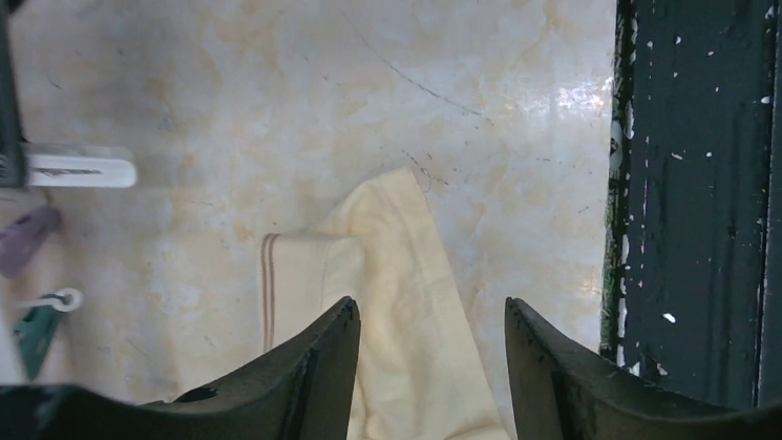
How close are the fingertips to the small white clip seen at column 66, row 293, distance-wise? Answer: 29.5 cm
